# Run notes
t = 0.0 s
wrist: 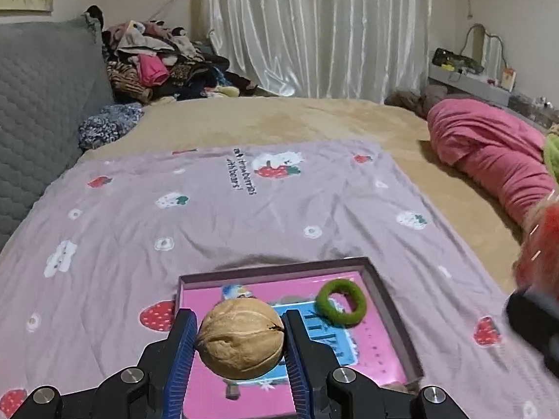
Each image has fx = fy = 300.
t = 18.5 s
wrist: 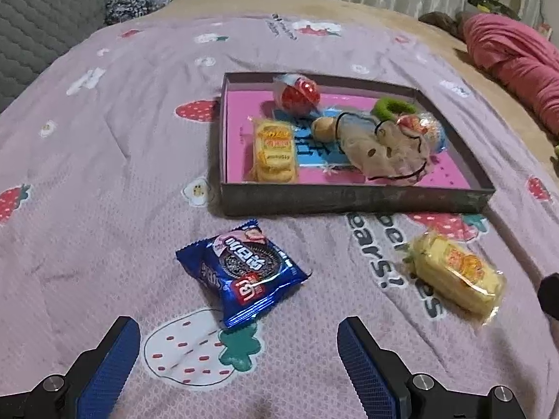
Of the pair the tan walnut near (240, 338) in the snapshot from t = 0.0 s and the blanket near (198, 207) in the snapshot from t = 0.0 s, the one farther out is the blanket.
